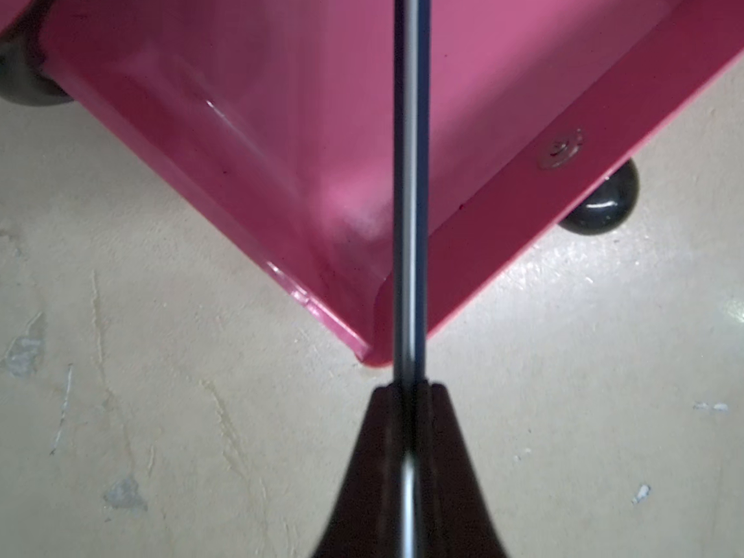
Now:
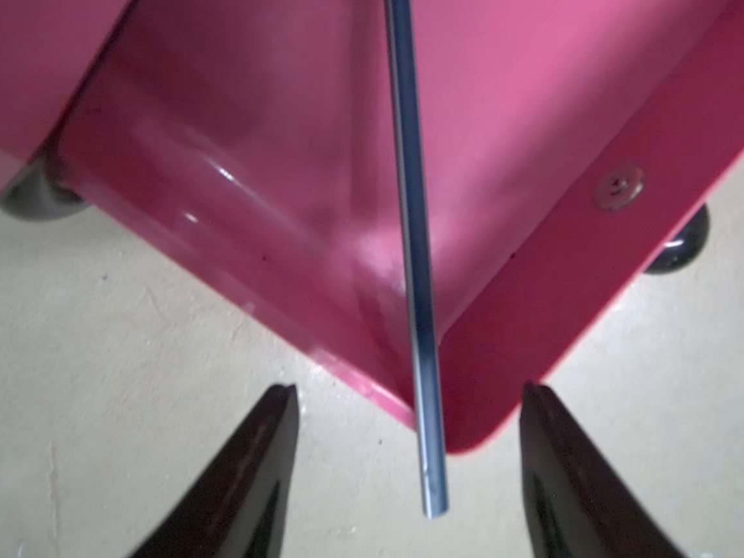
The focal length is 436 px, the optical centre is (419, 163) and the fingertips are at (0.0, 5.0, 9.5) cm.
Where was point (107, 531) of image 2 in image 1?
[147, 358]
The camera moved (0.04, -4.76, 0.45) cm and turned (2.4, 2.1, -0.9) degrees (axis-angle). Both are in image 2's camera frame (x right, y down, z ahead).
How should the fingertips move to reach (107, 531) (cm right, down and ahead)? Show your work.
Same point in image 1: (147, 358)
Lens distortion: small
Corrected for the turn = (147, 358) rotated by (-2.4, -2.1, 0.9) degrees = (115, 381)
Parallax in y = 381 − 531 = -150 px
Pixels from centre = 381 − 163 = 218 px
Depth = (focal length × move down − pixels from centre × move ahead) ÷ parallax = (436 × (-4.76) − 218 × 0.45) ÷ (-150) = (-2075.36 − 98.1) ÷ (-150) = -2173.46 ÷ (-150) = 14.5 cm
Right of the camera ≈ -10.4 cm
Down from the camera ≈ 11.5 cm
Offset = (right, down, depth) − fingertips = (-10.4, 11.5, 14.5) − (0.0, 5.0, 9.5) = (-10.4, 6.5, 5.0) cm
Between the fingers? no
